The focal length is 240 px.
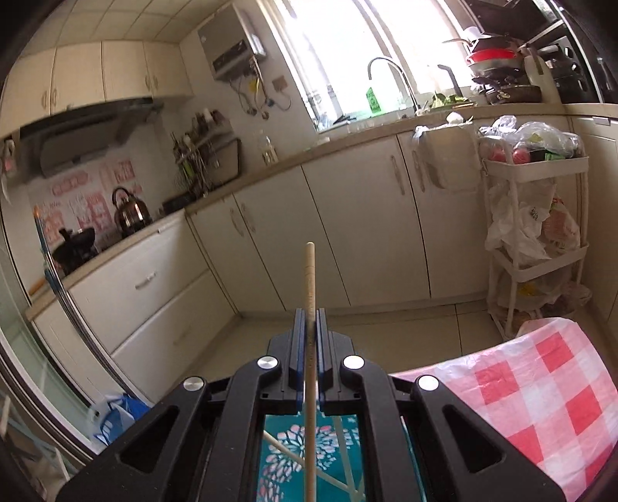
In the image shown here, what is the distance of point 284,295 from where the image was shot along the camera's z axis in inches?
49.02

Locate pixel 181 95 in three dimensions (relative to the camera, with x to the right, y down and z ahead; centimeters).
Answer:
(-98.3, -124.0, 129.6)

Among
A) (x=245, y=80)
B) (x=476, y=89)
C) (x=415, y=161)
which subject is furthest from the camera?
(x=245, y=80)

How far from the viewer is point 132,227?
1112 millimetres

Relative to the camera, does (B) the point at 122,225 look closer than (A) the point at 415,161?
No

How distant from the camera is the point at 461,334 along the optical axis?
2.544ft

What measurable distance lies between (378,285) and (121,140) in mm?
1958

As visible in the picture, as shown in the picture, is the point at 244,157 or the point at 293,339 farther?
the point at 244,157

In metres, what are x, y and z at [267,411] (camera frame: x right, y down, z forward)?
(-0.014, 0.052, 0.068)

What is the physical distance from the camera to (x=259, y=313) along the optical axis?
1.40m

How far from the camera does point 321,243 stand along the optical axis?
1.01 meters

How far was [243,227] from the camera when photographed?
1118mm

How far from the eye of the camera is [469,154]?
0.50 metres

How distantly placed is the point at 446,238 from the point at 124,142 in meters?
2.12

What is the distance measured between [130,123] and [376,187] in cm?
158.7

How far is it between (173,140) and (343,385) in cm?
200.2

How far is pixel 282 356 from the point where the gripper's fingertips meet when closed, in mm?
44

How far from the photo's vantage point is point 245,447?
0.145 ft

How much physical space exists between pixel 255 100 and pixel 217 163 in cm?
51.1

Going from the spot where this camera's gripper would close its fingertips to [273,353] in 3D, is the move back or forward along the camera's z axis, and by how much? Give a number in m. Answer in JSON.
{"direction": "back", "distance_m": 0.041}

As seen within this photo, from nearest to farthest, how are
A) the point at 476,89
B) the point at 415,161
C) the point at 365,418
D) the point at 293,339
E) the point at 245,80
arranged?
the point at 365,418, the point at 293,339, the point at 415,161, the point at 476,89, the point at 245,80

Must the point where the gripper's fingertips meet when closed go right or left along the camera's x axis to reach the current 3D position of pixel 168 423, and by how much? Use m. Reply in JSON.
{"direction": "left", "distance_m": 0.045}

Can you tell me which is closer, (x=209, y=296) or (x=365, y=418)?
(x=365, y=418)

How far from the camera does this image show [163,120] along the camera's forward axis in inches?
55.52

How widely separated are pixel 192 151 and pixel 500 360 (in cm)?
190.4

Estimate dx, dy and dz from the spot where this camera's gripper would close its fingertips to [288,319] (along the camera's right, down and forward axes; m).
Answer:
(-0.128, 0.311, 1.191)

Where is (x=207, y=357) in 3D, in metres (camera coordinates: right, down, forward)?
(-0.598, 0.576, 1.203)
